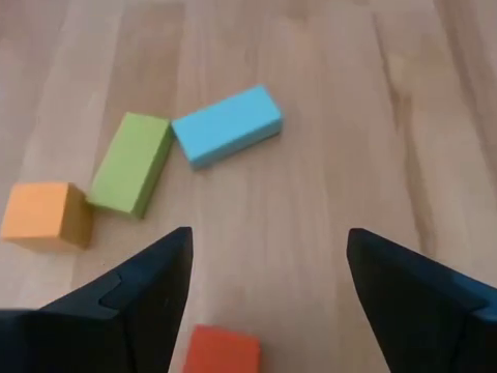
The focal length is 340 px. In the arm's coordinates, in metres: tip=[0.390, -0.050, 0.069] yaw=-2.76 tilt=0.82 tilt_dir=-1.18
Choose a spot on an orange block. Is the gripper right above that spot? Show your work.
Orange block: at (47, 221)
Going straight down, the gripper lands at: (262, 288)
Offset right in the picture: about -0.105 m
Offset up in the picture: about 0.027 m
Picture right, in the arm's axes = (cos(yaw), sin(yaw)) = (cos(-2.76), sin(-2.76)) = (-0.928, -0.372)
Picture up, in the arm's axes = (-sin(yaw), cos(yaw)) = (0.372, -0.928)
Move = offset right * picture right + offset up * picture up = -0.105 * (-0.928, -0.372) + 0.027 * (0.372, -0.928) = (0.107, 0.014) m
Goal = tip + move = (0.390, -0.050) + (0.107, 0.014) = (0.497, -0.036) m
Length of the move = sqrt(0.107^2 + 0.014^2) = 0.108 m
Lined up (within 0.02 m)? 0.108 >= 0.02, so no
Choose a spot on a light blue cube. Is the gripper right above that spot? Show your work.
Light blue cube: at (240, 120)
Going straight down, the gripper lands at: (262, 288)
Offset right in the picture: about -0.011 m
Offset up in the picture: about 0.092 m
Picture right, in the arm's axes = (cos(yaw), sin(yaw)) = (cos(-2.76), sin(-2.76)) = (-0.928, -0.372)
Picture up, in the arm's axes = (-sin(yaw), cos(yaw)) = (0.372, -0.928)
Move = offset right * picture right + offset up * picture up = -0.011 * (-0.928, -0.372) + 0.092 * (0.372, -0.928) = (0.044, -0.081) m
Goal = tip + move = (0.390, -0.050) + (0.044, -0.081) = (0.434, -0.131) m
Length of the move = sqrt(0.044^2 + (-0.081)^2) = 0.092 m
Lined up (within 0.02 m)? 0.092 >= 0.02, so no
